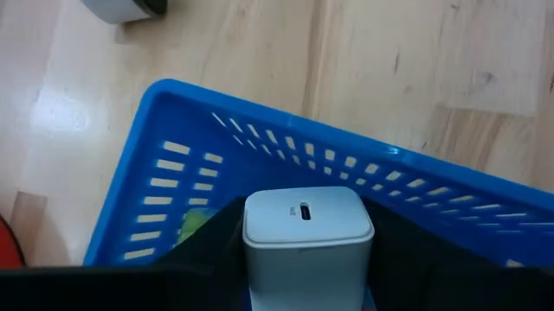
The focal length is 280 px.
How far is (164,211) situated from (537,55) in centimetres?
17.0

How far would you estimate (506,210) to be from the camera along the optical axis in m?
0.074

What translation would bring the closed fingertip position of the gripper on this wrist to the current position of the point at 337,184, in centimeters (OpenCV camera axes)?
(1.7, -0.7, 2.2)

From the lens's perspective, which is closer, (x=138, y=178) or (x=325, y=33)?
(x=138, y=178)

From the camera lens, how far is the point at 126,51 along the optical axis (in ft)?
0.518

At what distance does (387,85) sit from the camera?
0.130 m

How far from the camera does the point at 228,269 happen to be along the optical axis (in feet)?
0.221

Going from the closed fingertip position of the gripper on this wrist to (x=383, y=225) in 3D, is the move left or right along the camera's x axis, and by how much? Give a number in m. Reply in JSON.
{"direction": "right", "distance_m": 0.020}

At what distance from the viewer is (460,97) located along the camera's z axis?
0.123m

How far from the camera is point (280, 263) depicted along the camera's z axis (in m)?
0.075

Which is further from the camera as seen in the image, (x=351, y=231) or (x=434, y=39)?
(x=434, y=39)

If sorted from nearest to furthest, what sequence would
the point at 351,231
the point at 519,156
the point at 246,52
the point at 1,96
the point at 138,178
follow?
the point at 351,231 → the point at 138,178 → the point at 519,156 → the point at 246,52 → the point at 1,96

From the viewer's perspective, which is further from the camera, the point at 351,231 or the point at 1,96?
the point at 1,96

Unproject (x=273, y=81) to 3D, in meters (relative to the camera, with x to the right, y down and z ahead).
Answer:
(-0.003, -0.038, 0.140)

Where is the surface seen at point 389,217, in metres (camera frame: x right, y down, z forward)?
(0.033, 0.018, 0.084)

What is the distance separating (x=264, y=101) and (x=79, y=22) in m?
0.127

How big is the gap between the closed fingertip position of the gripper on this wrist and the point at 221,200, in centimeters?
4.5

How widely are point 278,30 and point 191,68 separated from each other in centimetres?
5.0

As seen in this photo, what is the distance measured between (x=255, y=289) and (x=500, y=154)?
0.378ft

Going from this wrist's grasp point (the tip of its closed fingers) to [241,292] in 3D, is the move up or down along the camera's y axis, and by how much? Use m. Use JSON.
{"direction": "down", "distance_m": 0.020}

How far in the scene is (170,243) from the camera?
0.385 feet

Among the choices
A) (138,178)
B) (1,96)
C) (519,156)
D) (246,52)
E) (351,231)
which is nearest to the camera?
(351,231)

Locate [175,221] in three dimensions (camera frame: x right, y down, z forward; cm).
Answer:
(-4.4, 2.7, 11.7)

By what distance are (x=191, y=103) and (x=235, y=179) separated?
0.174ft

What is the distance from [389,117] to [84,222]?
0.169 meters

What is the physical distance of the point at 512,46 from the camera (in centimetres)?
12.1

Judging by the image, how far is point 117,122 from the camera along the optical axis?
6.10 inches
